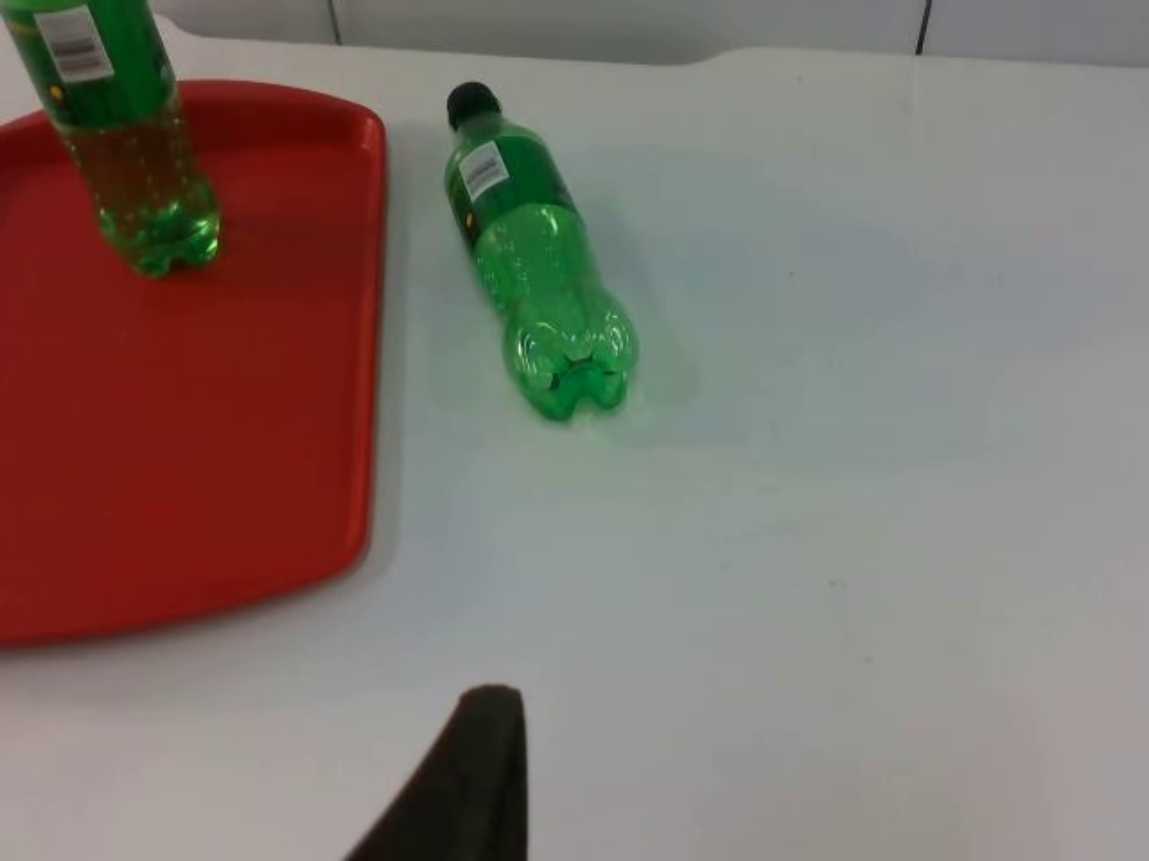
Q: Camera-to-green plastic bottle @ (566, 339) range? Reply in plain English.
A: From the viewpoint of this photo, the green plastic bottle @ (566, 339) is 48.5cm away.
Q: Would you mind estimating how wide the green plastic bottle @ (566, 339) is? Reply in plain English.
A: The estimated width of the green plastic bottle @ (566, 339) is 5.7cm.
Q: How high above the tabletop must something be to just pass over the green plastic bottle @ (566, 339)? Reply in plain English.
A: The top of the green plastic bottle @ (566, 339) is 6.2cm above the tabletop.
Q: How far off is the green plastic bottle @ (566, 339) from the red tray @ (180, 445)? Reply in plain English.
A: The estimated distance from the green plastic bottle @ (566, 339) to the red tray @ (180, 445) is 18.9cm.
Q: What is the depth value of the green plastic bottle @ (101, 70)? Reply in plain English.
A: In this image, the depth of the green plastic bottle @ (101, 70) is roughly 50.0cm.
